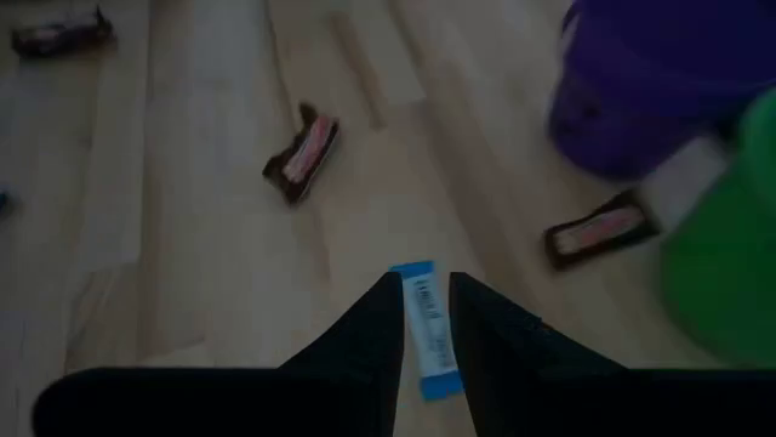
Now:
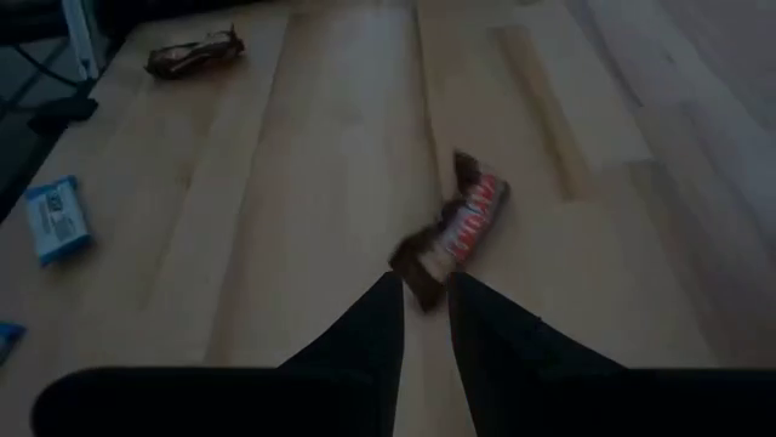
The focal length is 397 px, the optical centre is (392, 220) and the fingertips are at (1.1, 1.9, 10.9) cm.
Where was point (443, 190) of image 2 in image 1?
[295, 125]
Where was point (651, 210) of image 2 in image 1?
[424, 129]
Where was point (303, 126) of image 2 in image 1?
[183, 92]
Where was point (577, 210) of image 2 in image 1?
[382, 134]
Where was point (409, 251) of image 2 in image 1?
[276, 167]
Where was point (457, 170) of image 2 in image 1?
[303, 115]
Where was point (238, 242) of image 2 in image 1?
[148, 178]
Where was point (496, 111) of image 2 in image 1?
[329, 72]
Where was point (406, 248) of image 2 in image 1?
[274, 165]
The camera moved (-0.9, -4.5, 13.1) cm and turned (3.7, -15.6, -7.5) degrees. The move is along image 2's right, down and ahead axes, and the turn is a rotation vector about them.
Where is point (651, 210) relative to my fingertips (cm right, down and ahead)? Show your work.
Match in image 1: (424, 129)
Lens distortion: small
Corrected for the turn = (424, 129) rotated by (-3.7, 15.6, 7.5) degrees = (548, 163)
Parallax in x = 548 - 651 = -103 px
Pixels from centre = 548 - 392 = 156 px
Depth = (focal length × move right - pixels from centre × move ahead) / parallax = (397 × (-0.9) - 156 × 13.1) / (-103) = (-357.3 - 2043.6) / (-103) = -2400.9 / (-103) = 23.3 cm
Right of the camera ≈ 15.4 cm
Down from the camera ≈ -0.6 cm
From the fingertips = (right, down, depth) - fingertips = (15.4, -0.6, 23.3) - (1.1, 1.9, 10.9) = (14.3, -2.5, 12.4) cm
Between the fingers? no
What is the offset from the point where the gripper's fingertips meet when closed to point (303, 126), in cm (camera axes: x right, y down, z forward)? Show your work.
Match in image 1: (183, 92)
Lens distortion: small, but there's too little parallax to triangulate reliably
Depth by eye ≈ 31.2 cm
Right of the camera = (x - centre x) × depth / focal length = (303 - 392) × 31.2 / 397 = -7.0 cm
Down from the camera = (y - centre y) × depth / focal length = (126 - 220) × 31.2 / 397 = -7.4 cm
From the fingertips = (right, down, depth) - fingertips = (-7.0, -7.4, 31.2) - (1.1, 1.9, 10.9) = (-8.1, -9.3, 20.3) cm
Between the fingers? no
